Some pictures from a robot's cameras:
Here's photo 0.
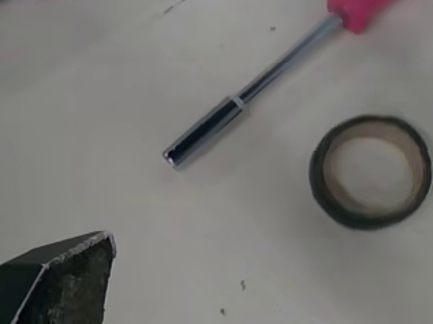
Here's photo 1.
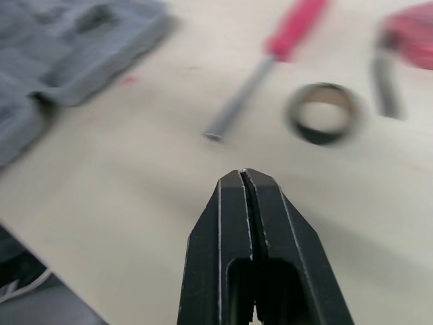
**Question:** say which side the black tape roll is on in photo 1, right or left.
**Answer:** right

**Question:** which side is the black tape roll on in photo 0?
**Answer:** right

